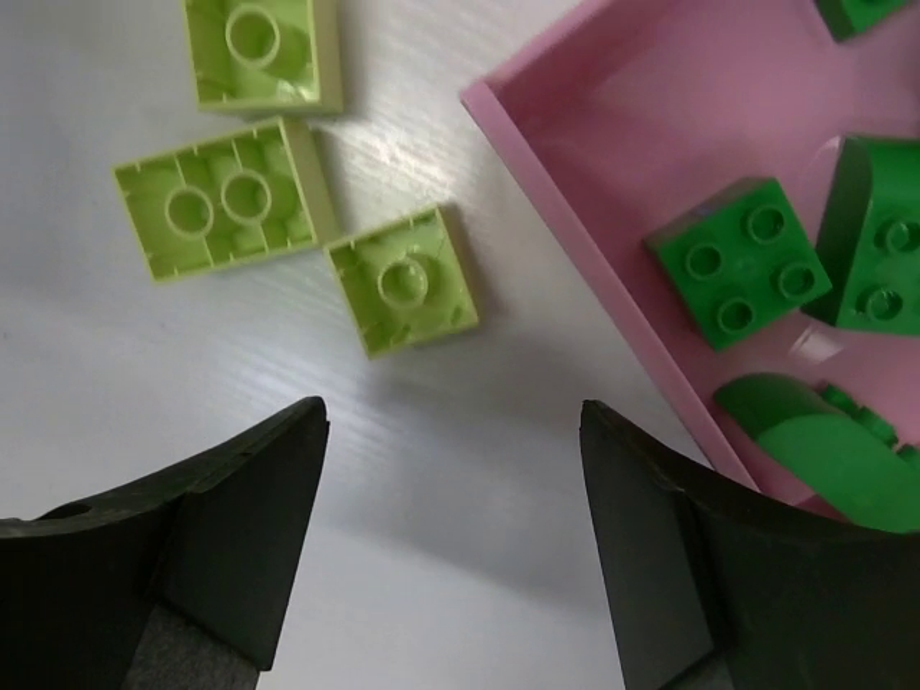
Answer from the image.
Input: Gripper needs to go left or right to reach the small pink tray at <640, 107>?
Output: right
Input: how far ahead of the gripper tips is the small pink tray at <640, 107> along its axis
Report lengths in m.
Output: 0.06 m
